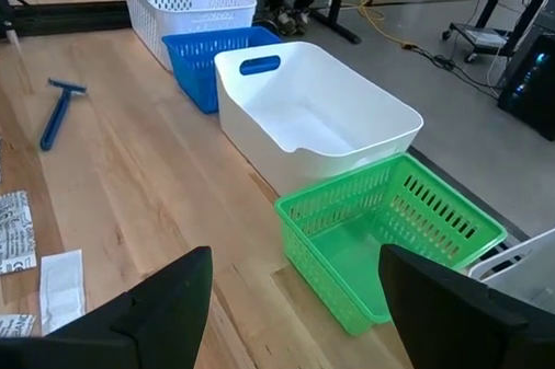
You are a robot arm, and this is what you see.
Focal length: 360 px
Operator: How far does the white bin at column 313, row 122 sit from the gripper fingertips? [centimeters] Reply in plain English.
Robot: 36.4 centimeters.
